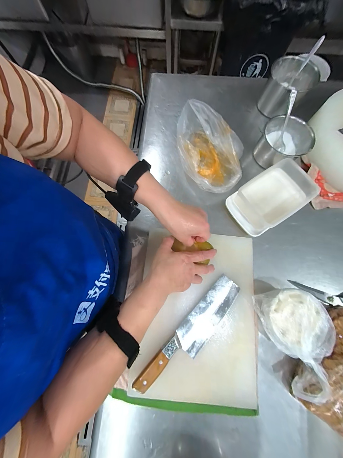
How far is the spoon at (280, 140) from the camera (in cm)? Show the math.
Opposite edges: (292, 89), (279, 151)
Physical span across the view ≈ 18.4 cm
Span in the image = sqrt((292 - 279)^2 + (151 - 89)^2) = 63 px
Focal length ≈ 160 px
Distance = focal length * physical span / span in the image = 160 * 18.4 / 63 = 46.7 cm
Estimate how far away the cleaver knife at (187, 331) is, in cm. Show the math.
Opposite edges: (234, 282), (143, 393)
Physical span across the view ≈ 31.8 cm
Span in the image = sqrt((234 - 143)^2 + (393 - 282)^2) = 144 px
Distance = focal length * physical span / span in the image = 160 * 31.8 / 144 = 35.3 cm
